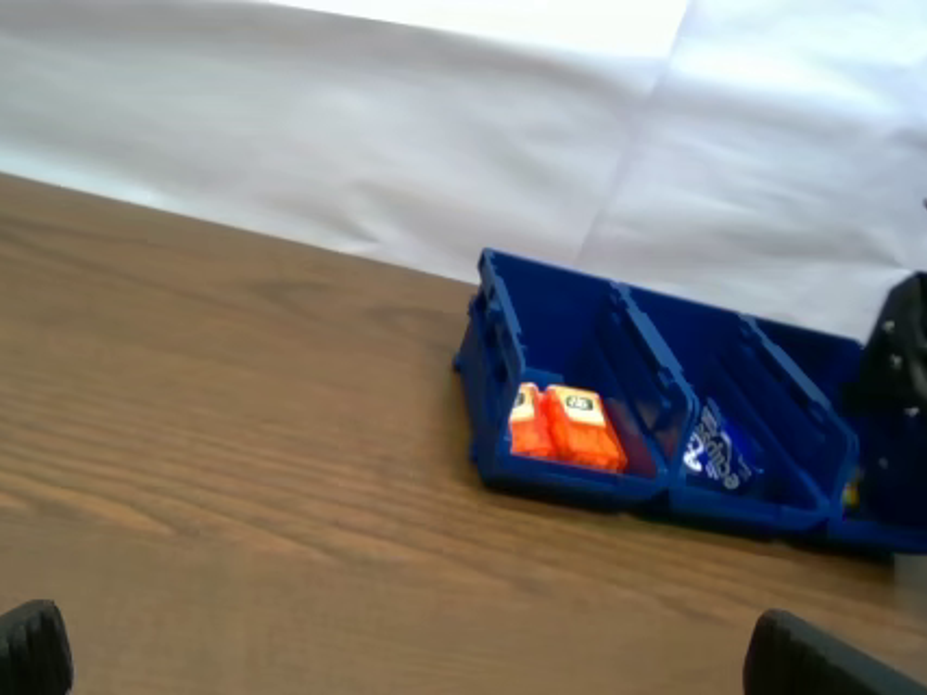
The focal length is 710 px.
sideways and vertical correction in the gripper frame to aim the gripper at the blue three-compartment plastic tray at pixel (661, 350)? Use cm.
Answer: 13.5 cm to the right; 8.6 cm down.
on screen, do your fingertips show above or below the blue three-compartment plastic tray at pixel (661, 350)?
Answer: Below.
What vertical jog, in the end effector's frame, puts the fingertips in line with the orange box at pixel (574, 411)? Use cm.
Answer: 12.2 cm down.
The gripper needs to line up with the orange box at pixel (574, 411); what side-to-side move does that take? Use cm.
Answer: 8.7 cm to the right.
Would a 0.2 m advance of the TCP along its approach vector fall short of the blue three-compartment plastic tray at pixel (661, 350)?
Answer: Yes.
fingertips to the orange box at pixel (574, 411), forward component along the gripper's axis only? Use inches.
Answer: ~12.0 in.
